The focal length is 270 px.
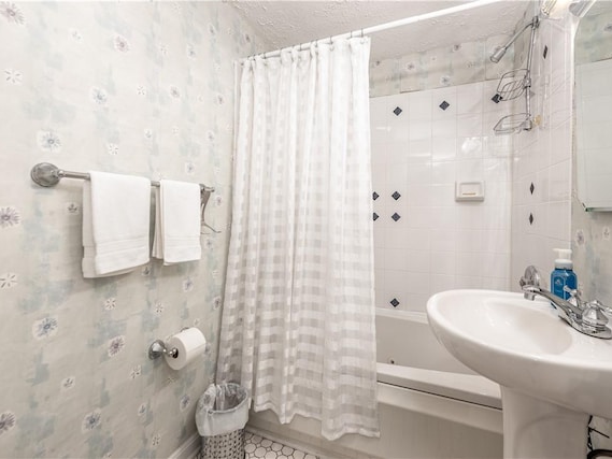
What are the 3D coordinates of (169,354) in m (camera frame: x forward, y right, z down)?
(1.12, -0.56, 0.51)

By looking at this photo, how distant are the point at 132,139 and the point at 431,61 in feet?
6.31

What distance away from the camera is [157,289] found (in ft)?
3.71

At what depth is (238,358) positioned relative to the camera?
1.48 metres

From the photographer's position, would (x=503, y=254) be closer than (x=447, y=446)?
No

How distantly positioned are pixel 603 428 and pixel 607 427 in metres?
0.03

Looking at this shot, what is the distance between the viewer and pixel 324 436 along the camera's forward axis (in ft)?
4.06

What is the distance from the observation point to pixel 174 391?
1228mm

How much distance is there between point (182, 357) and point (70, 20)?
3.96ft

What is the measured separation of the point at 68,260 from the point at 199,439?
1.10m

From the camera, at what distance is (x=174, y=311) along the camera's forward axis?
1.21 metres

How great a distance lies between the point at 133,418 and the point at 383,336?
4.87ft

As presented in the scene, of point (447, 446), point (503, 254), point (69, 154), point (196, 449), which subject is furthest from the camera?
point (503, 254)

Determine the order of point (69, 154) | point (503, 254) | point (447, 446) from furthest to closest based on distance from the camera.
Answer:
point (503, 254) → point (447, 446) → point (69, 154)

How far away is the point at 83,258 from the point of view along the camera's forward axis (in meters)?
0.87

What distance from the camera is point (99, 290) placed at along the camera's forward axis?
93cm

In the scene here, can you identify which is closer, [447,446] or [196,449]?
[447,446]

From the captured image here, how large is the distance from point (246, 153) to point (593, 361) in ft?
4.74

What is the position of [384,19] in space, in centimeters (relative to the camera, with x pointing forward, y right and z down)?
(158, 46, -122)

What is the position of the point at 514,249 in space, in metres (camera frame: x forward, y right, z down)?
(1.66, 1.27, 0.12)

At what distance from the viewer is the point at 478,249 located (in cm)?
178

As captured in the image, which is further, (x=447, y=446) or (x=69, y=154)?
(x=447, y=446)

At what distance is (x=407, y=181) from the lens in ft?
6.35
